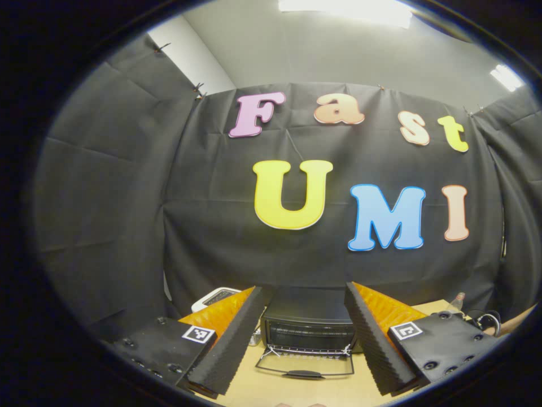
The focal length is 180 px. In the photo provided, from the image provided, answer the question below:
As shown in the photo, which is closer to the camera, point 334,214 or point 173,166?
point 334,214

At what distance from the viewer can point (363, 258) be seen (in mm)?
648

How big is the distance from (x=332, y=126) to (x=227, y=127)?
56.7 cm

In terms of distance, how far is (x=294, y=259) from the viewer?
0.72m

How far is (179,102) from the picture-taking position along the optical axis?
2.862 ft

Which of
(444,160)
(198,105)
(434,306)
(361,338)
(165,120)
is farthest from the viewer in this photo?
(198,105)

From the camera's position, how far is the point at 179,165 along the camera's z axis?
2.988 feet

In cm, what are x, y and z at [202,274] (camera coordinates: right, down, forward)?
(-36.8, 41.0, 83.0)

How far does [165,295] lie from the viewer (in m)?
0.80

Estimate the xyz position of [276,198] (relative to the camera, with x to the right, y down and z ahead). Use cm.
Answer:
(2.5, -2.6, 77.2)

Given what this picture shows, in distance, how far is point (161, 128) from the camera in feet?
2.59

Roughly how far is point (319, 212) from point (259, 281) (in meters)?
0.44

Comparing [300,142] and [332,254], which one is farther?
[300,142]

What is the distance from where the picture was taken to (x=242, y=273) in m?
0.77

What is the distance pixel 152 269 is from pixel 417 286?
51.45 inches

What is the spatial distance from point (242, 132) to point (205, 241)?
0.65 meters

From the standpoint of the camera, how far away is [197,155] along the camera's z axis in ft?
3.00
